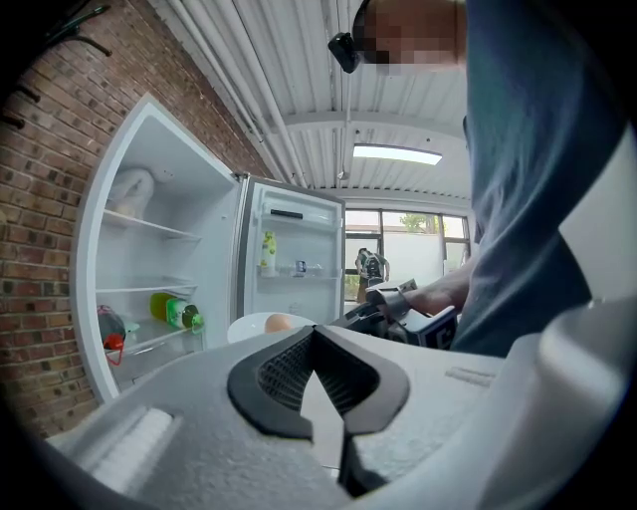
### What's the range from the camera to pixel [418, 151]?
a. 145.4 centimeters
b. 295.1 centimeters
a. 145.4 centimeters

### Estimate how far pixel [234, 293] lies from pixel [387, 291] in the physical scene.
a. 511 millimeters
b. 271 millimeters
a. 511 millimeters

